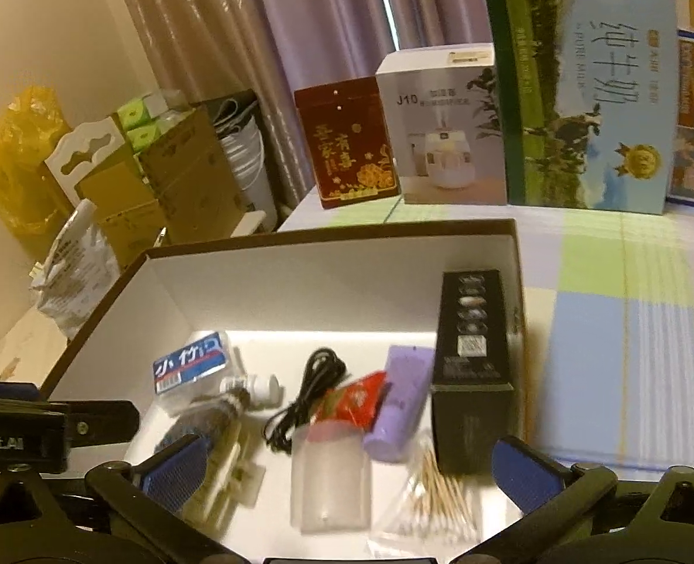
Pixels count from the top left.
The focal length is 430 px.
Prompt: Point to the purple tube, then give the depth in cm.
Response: (404, 396), 31cm

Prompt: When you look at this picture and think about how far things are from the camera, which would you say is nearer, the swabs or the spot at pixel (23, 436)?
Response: In this photo, of the swabs and the spot at pixel (23, 436), the one closer to the camera is the spot at pixel (23, 436).

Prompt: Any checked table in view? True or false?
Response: True

